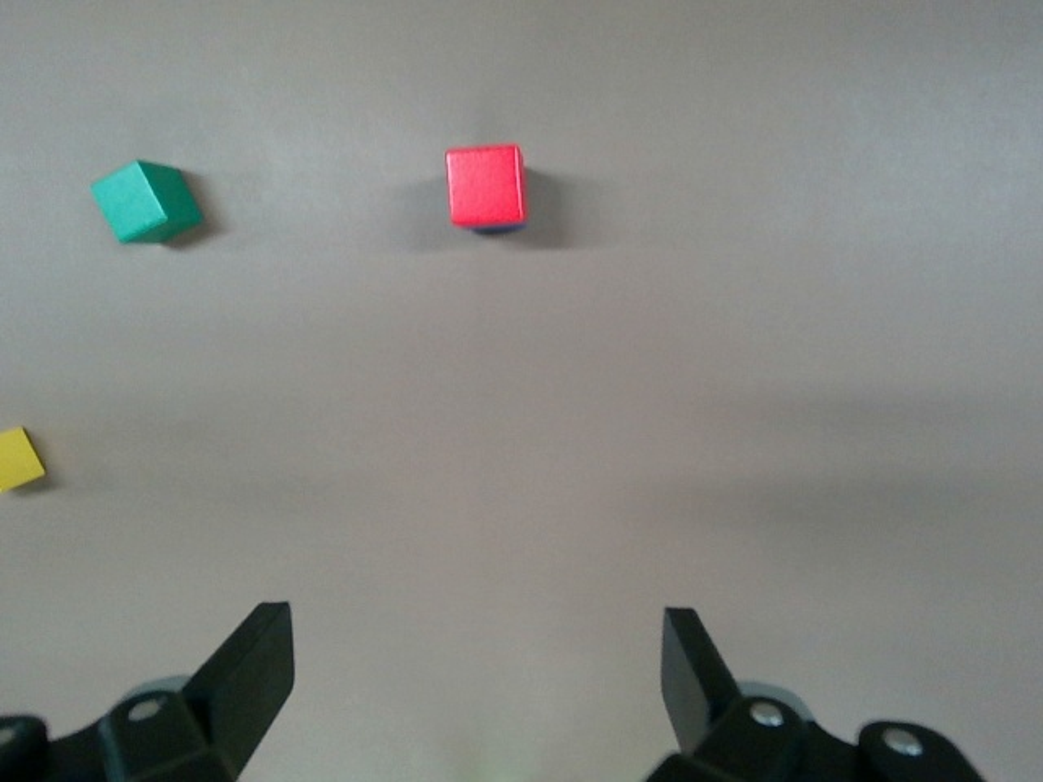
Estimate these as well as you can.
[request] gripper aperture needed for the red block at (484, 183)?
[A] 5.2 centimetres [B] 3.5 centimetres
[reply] [A] 5.2 centimetres
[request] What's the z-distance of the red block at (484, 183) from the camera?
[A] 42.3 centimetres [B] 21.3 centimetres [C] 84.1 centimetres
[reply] [A] 42.3 centimetres
